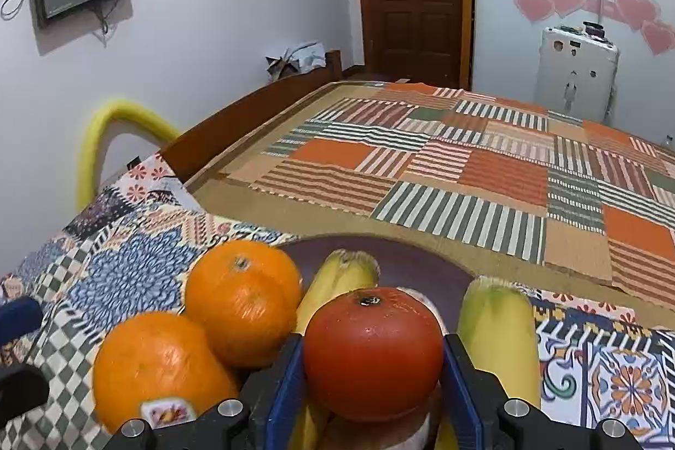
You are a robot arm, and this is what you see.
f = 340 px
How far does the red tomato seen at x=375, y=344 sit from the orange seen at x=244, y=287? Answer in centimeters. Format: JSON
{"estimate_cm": 5.4}
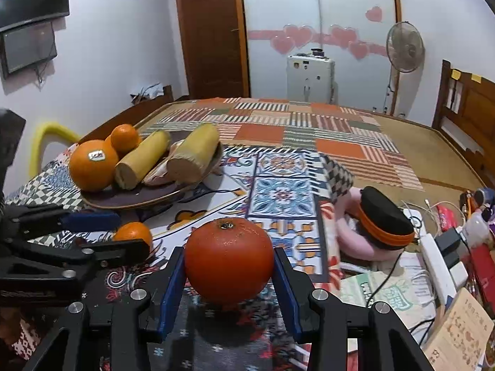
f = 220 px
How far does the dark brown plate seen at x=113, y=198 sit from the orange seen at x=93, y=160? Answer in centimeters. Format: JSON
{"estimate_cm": 5.2}
